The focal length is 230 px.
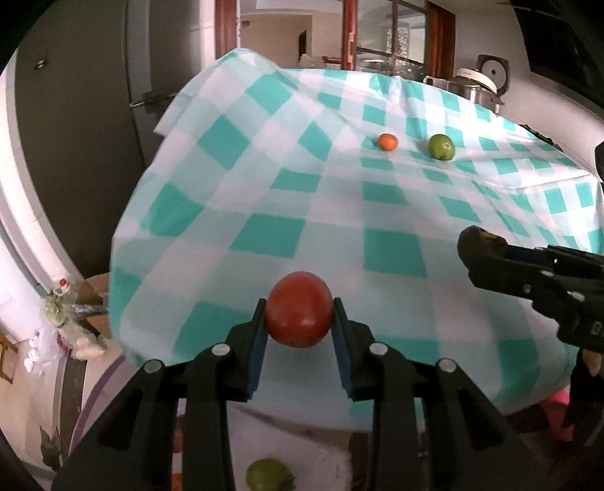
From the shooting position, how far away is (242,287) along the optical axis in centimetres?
16.4

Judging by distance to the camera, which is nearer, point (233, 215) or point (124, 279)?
point (124, 279)

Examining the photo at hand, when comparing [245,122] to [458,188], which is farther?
[458,188]

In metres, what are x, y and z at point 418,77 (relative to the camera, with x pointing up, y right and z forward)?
(1.309, 0.911, 1.261)

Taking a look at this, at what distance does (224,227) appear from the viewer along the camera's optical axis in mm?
217

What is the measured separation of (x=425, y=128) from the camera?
1.506 ft

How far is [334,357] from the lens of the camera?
0.126 m

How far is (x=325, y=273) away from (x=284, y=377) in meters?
0.084

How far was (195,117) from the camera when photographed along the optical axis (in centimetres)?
22.9

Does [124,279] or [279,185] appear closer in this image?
[124,279]

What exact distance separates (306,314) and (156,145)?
0.694 m

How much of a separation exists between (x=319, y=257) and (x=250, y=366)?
0.127m

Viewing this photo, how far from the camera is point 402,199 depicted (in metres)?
0.268

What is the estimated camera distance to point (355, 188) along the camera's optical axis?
11.15 inches

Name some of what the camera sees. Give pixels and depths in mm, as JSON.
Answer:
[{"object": "table", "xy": [396, 234], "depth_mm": 213}, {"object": "red tomato", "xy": [299, 309], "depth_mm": 99}, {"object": "small orange fruit", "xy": [388, 142], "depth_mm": 415}, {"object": "green fruit", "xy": [441, 147], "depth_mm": 398}]

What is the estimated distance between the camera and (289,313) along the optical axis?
0.098m

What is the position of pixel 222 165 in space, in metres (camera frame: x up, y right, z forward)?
(0.100, -0.095, 0.261)

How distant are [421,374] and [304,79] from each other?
24.28 inches
